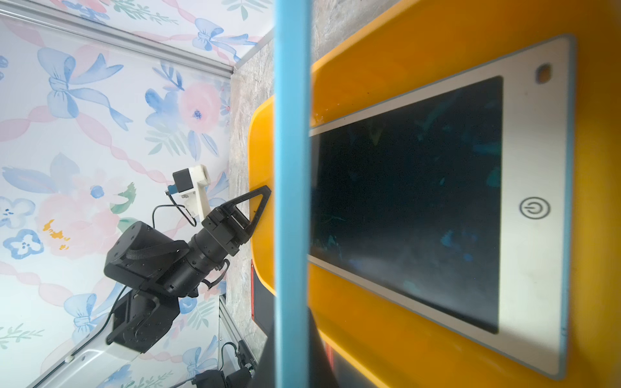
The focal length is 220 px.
1. Report the depth value at the point at [61, 94]. Tell me briefly.
It's roughly 53.2 cm from the lens.
2. Give an estimate of the distance between the point at [540, 99] and the point at [291, 180]. Tell me briefly.
They're about 18.0 cm apart.
3. Can you see whether the point at [540, 99] or the point at [291, 180] is farther from the camera? Tell me briefly.
The point at [540, 99] is deeper.
4. Camera-to-point at [465, 222] range? Tell me briefly.
That's 17.0 cm.
5. does the camera sit more than 40 cm from the point at [182, 313]
Write 1 for yes and 0 for no.
1
6. What distance separates the point at [442, 253] from the camera? Tell me briefly.
Looks like 18.6 cm.
7. Find the distance between the point at [151, 336] and the camera. Tell me briefly.
31.0 cm, roughly.
